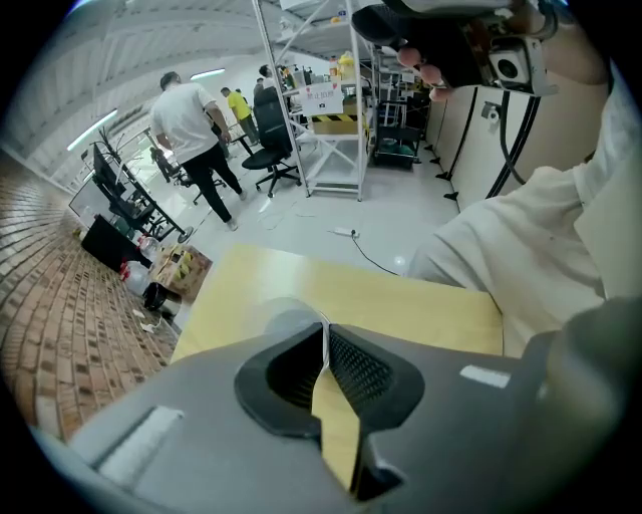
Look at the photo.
<question>What's the depth to the point at (229, 202)? Answer in m. Return JSON.</question>
<answer>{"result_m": 1.85}</answer>
<question>Is it more than 0.5 m from the camera to the point at (307, 133)? Return JSON.</question>
<answer>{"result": true}</answer>
<question>how much deeper in the frame is the point at (274, 189) than the point at (254, 256)
Answer in m. Return JSON.</question>
<answer>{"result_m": 1.51}</answer>
<question>What's the z-distance of the point at (253, 177) from the camera? Answer in m. Return JSON.</question>
<answer>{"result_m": 2.15}</answer>
<question>Which is more close to camera, the point at (348, 349) or the point at (315, 244)? Return JSON.</question>
<answer>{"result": "point at (348, 349)"}</answer>
